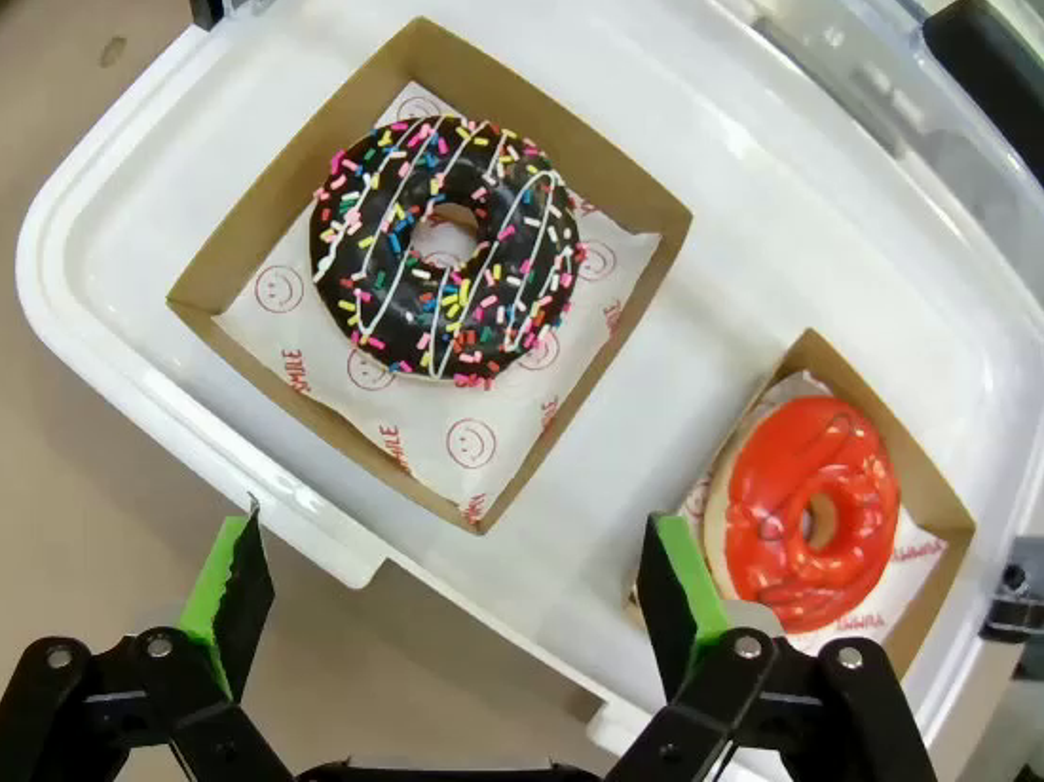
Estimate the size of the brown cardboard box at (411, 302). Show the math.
Real size: about 14.6 cm
Opposite edges: (315, 430), (559, 105)
Size in pixels = sqrt((559 - 315)^2 + (430 - 105)^2) = 406 px
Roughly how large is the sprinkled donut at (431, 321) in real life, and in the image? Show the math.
Real size: about 9.0 cm
Opposite edges: (312, 219), (576, 275)
Size in pixels = sqrt((576 - 312)^2 + (275 - 219)^2) = 270 px
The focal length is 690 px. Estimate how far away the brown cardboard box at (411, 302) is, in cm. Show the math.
Depth = focal length * real size / size in pixels = 690 * 14.6 / 406 = 24.8 cm
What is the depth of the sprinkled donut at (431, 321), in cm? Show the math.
Depth = focal length * real size / size in pixels = 690 * 9.0 / 270 = 23.0 cm
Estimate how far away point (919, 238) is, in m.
0.29
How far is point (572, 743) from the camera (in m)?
0.24
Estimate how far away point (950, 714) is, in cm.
26.2
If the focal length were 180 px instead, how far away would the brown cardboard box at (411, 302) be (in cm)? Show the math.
Depth = focal length * real size / size in pixels = 180 * 14.6 / 406 = 6.5 cm
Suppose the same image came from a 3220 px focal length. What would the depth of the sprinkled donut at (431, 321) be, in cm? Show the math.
Depth = focal length * real size / size in pixels = 3220 * 9.0 / 270 = 107.3 cm
